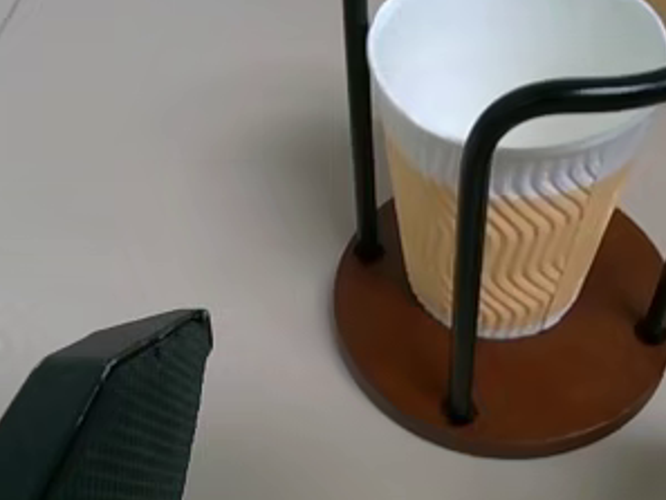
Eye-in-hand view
Prompt: Is the distance from the camera to pixel (593, 155) greater than the distance to pixel (93, 489)? Yes or no?
Response: yes

Prompt: How much more depth does pixel (440, 413) have than pixel (102, 375)? Roughly is fine.
Response: Pixel (440, 413) sits 6 in further back.

Prompt: hey which is further back, pixel (474, 258) or pixel (294, 225)
Response: Pixel (294, 225) is further.

